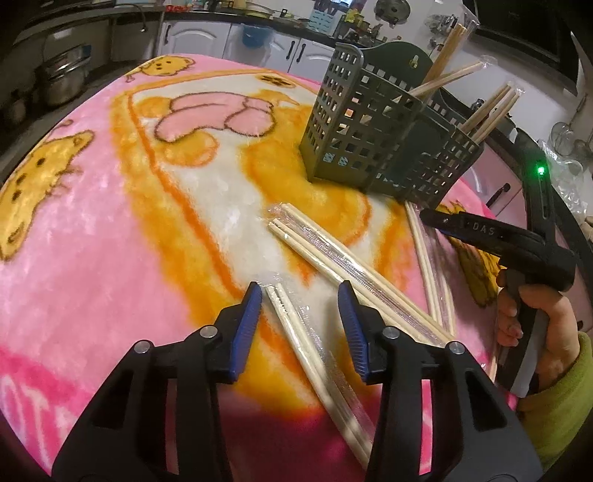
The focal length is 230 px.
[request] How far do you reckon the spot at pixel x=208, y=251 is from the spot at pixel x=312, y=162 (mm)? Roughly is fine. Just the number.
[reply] 119
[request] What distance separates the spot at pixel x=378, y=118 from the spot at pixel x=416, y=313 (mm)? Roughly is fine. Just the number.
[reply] 148
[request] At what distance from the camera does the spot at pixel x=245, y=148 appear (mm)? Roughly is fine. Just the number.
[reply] 197
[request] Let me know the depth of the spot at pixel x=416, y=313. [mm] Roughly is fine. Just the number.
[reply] 134
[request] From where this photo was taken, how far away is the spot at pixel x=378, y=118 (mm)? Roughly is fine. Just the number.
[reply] 155
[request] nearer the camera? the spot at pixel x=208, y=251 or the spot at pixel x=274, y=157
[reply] spot at pixel x=208, y=251
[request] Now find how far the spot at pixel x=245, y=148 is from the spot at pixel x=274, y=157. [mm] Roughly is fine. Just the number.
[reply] 29
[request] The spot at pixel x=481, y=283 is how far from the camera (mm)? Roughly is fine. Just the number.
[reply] 200
